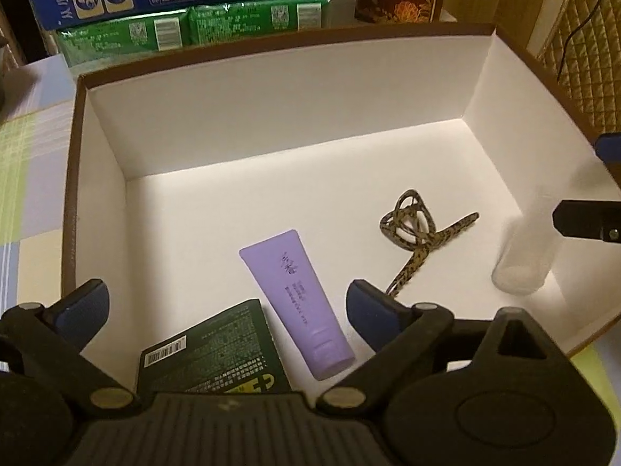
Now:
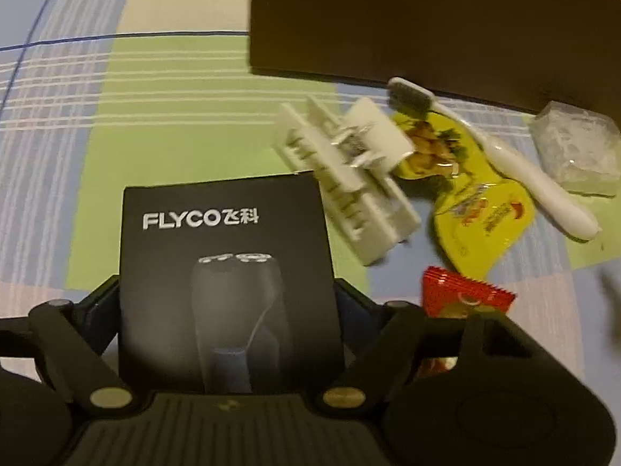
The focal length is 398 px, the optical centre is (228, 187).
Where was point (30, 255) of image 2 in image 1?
out of view
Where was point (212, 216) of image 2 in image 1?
out of view
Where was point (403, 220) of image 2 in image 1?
out of view
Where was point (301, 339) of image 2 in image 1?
out of view
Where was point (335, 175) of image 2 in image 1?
out of view
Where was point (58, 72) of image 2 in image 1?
out of view
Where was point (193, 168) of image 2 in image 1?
out of view
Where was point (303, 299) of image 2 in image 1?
out of view
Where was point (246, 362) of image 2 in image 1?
out of view
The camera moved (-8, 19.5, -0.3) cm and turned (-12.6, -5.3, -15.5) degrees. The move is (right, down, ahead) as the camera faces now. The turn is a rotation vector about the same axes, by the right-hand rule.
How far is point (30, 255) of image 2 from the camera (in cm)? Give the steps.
Match in image 1: out of view, so can't triangulate
Depth ≈ 19.0 cm
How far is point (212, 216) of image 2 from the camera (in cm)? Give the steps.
Match in image 1: out of view, so can't triangulate
Depth ≈ 14.4 cm
